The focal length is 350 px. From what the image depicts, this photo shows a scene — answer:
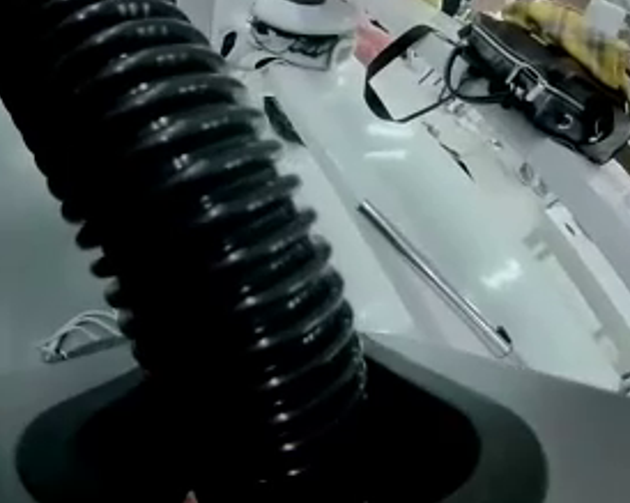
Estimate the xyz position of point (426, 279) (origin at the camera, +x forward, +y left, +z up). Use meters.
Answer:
(0.730, -0.232, -0.062)

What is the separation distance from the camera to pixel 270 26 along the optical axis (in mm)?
983

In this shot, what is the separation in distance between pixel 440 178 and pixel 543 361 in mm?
590

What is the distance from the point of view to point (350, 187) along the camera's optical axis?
81.4cm

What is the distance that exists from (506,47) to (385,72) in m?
0.260

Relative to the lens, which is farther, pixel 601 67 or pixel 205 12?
pixel 601 67

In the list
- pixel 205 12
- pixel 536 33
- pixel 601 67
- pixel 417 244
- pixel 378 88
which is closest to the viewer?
pixel 205 12

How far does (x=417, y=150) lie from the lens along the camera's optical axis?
110.0 centimetres

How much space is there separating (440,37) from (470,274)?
1.751 ft

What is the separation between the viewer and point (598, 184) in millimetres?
457

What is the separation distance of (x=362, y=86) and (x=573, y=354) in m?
1.135

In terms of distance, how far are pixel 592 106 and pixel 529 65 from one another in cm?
13.2

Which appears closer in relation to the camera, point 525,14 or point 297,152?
point 525,14

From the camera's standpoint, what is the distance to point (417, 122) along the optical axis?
1255 mm

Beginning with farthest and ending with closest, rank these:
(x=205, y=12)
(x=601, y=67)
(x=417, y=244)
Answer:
1. (x=417, y=244)
2. (x=601, y=67)
3. (x=205, y=12)

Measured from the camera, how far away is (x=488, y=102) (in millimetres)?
460

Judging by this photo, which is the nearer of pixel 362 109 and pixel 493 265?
pixel 493 265

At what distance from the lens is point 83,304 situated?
2.370 feet

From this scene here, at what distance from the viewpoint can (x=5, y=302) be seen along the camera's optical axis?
62.6 cm

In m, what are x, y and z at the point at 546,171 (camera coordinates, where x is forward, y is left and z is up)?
(0.465, -0.348, 0.103)

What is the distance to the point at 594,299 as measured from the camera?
95.2cm

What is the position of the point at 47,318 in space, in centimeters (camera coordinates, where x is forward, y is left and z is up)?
(66.4, 58.3, -17.9)

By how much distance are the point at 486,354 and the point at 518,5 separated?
0.671 m
